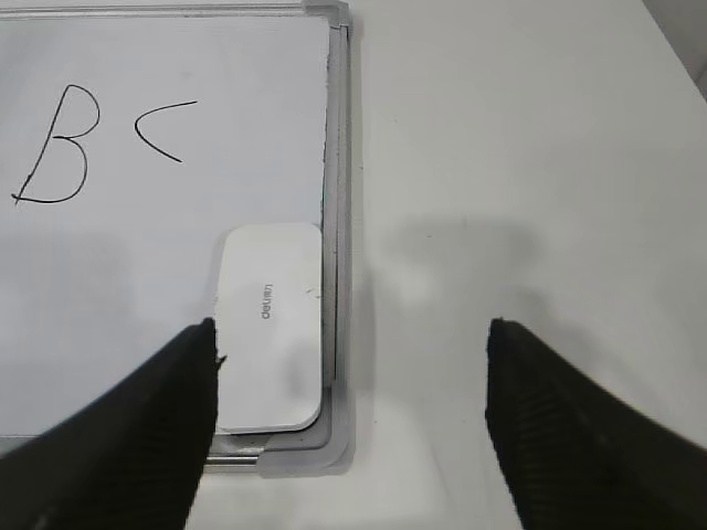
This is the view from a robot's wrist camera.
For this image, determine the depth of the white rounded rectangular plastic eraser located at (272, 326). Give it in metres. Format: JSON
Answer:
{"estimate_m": 0.312}
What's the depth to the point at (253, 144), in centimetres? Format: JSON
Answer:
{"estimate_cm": 45.0}
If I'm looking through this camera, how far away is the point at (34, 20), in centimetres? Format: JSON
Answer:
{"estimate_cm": 55.9}
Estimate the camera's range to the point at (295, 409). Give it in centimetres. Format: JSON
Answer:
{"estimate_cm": 28.7}
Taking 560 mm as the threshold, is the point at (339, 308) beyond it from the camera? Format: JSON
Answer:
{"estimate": false}
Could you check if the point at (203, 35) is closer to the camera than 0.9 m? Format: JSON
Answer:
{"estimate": true}
